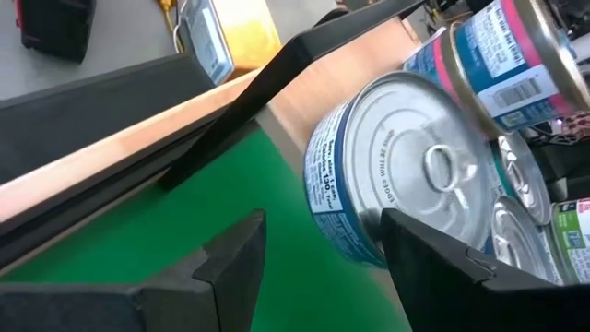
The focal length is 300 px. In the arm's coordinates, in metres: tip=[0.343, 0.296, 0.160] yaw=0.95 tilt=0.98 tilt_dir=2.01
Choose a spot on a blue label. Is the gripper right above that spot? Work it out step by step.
Blue label: pixel (334, 184)
Going straight down, the gripper lands at: (325, 220)
Offset right in the picture ≈ -0.003 m
Offset up in the picture ≈ 0.010 m
Picture right, in the arm's axes = (cos(yaw), sin(yaw)) = (cos(0.95), sin(0.95)) = (0.582, 0.813)
Picture up, in the arm's axes = (-sin(yaw), cos(yaw)) = (-0.813, 0.582)
Move = offset right * picture right + offset up * picture up = -0.003 * (0.582, 0.813) + 0.010 * (-0.813, 0.582) = (-0.010, 0.003) m
Goal = tip + move = (0.343, 0.296) + (-0.010, 0.003) = (0.333, 0.299) m
Distance to move = sqrt((-0.010)^2 + 0.003^2) = 0.010 m
Lined up (within 0.02 m)? 0.010 < 0.02, so yes
